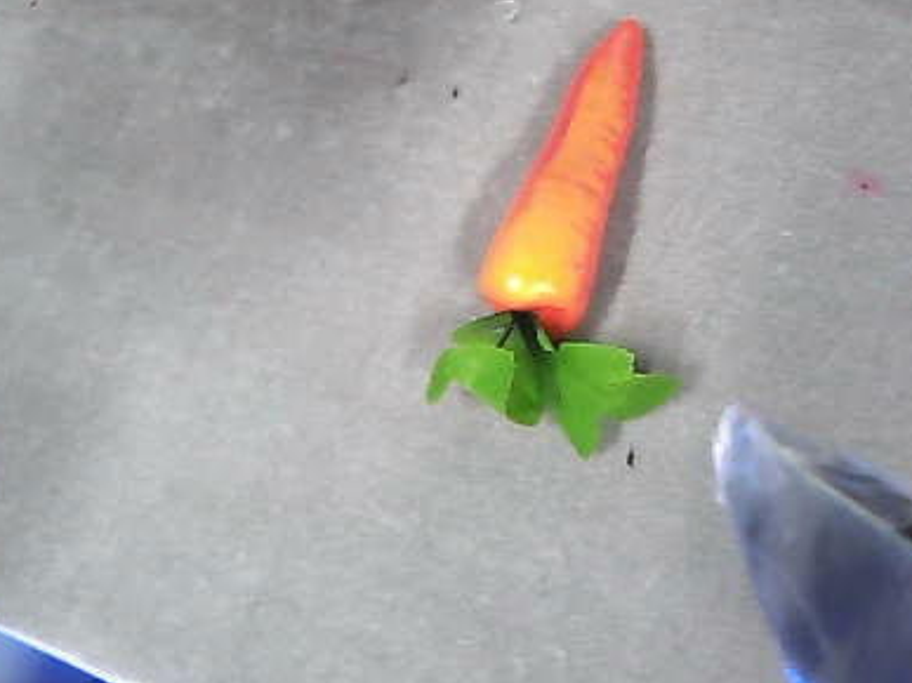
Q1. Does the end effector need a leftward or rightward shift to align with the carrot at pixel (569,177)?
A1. right

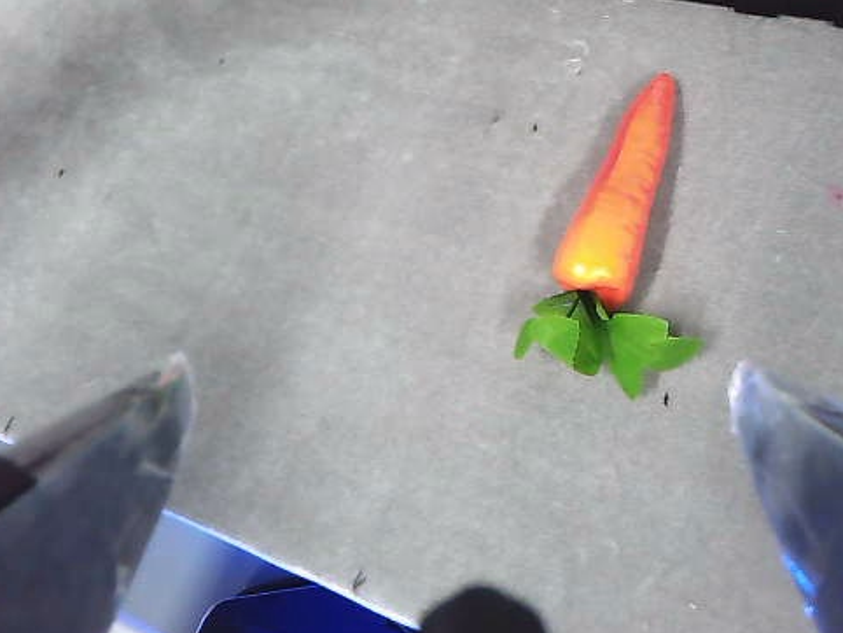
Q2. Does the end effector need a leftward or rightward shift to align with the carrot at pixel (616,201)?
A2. right

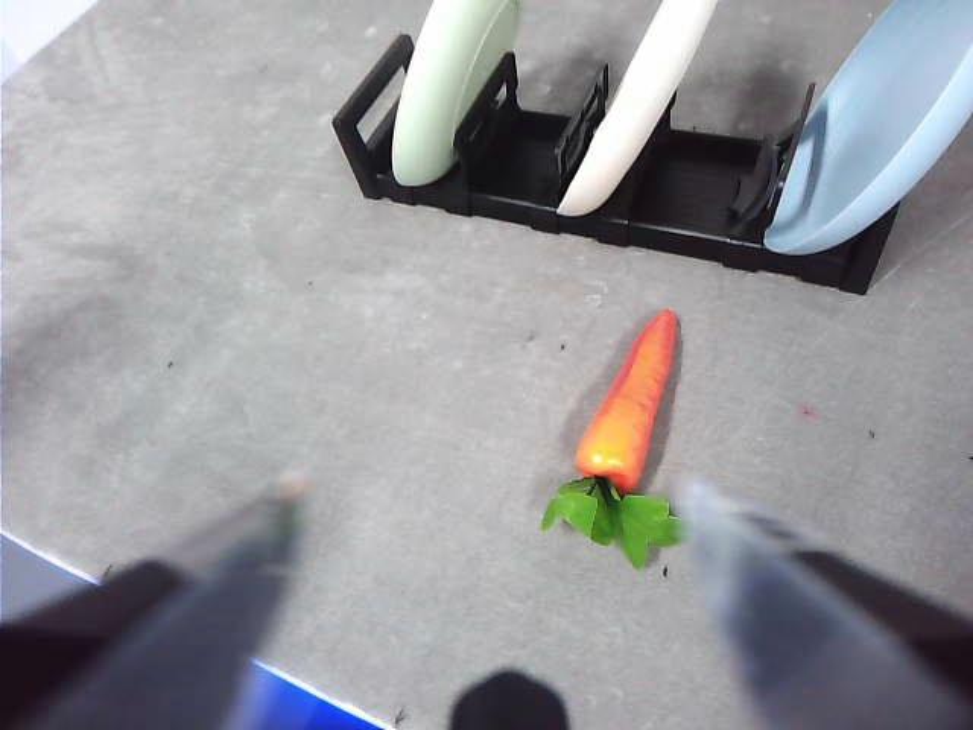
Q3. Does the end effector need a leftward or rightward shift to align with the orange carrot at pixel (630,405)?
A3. right

